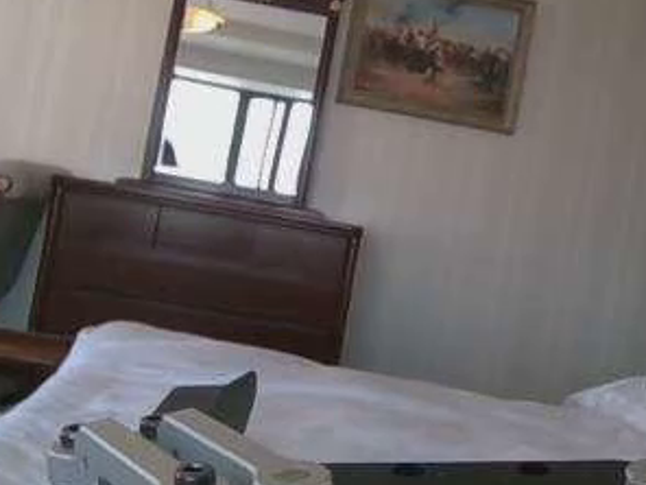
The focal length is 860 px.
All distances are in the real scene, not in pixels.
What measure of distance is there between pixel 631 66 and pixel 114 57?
2.256 m

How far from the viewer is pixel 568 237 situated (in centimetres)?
374.6

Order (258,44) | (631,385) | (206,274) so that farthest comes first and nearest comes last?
(258,44)
(206,274)
(631,385)

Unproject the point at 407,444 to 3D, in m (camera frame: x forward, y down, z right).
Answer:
(1.261, 0.291, 0.124)

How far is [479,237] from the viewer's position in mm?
3739

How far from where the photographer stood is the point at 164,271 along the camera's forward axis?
3.250 metres

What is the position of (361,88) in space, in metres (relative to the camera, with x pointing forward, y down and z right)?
(3.685, -0.667, 0.168)

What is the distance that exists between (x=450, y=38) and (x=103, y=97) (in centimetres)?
149.8

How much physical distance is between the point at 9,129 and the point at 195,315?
1.186 meters

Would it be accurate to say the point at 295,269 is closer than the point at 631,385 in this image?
No

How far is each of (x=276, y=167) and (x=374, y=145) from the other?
0.432 meters

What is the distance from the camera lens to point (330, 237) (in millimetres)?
3261

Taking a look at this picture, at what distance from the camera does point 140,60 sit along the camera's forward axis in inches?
144.55

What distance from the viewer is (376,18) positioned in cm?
366.6

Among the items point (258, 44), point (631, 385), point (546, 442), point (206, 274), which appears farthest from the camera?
point (258, 44)

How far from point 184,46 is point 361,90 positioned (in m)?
0.764

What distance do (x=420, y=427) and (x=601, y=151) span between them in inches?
105.88

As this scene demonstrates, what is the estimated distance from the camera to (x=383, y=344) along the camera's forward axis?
12.323ft

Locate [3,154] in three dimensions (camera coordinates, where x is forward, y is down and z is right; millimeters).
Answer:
(3679, -373, -1315)

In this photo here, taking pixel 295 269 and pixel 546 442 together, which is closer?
pixel 546 442

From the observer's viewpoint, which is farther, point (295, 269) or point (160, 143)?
point (160, 143)

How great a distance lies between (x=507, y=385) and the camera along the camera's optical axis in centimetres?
376.8

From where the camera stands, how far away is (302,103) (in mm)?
3659
